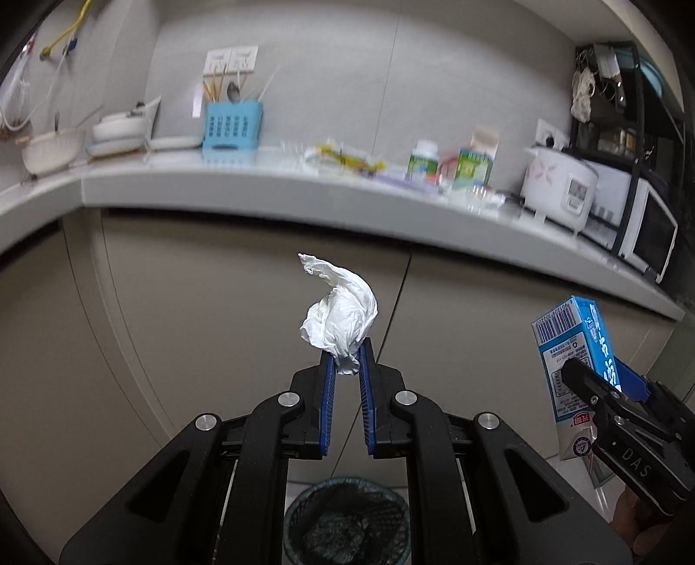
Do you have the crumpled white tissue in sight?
Yes.
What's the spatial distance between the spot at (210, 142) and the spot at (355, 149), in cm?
39.6 centimeters.
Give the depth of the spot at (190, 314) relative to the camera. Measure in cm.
29.5 centimeters.
